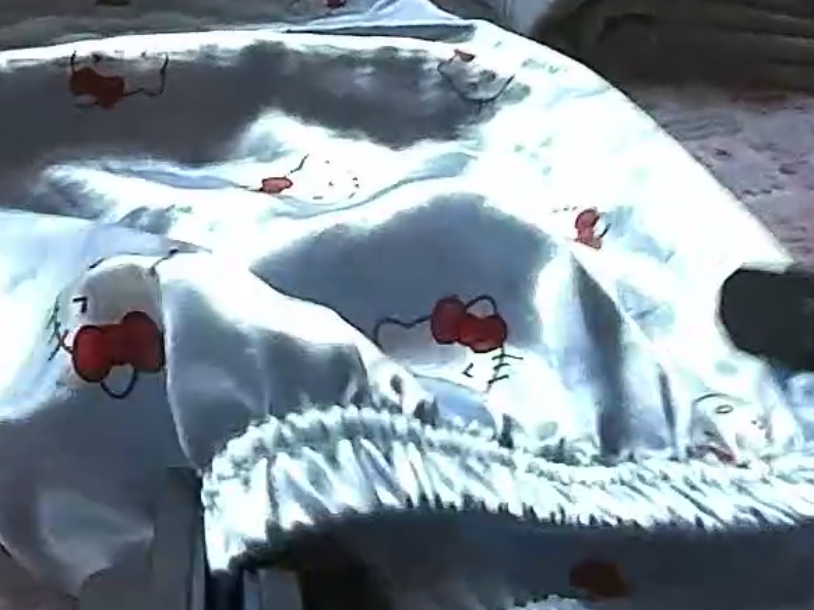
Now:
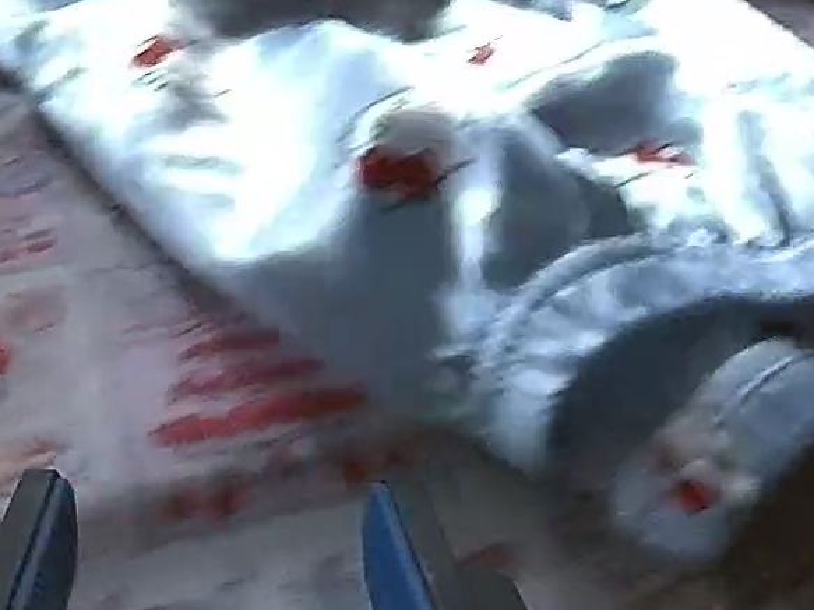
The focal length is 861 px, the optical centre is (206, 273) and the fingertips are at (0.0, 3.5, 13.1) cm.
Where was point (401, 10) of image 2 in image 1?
[195, 124]
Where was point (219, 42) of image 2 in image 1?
out of view
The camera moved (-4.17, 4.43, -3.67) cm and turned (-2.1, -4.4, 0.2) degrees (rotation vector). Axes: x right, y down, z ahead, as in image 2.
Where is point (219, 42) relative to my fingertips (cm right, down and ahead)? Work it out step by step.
In image 1: out of view, so can't triangulate
Estimated depth ≈ 22.5 cm
Right of the camera ≈ 0.4 cm
Down from the camera ≈ -6.2 cm
Offset = (right, down, depth) − fingertips = (0.4, -6.2, 22.5) − (0.0, 3.5, 13.1) = (0.4, -9.7, 9.4) cm
Between the fingers? no
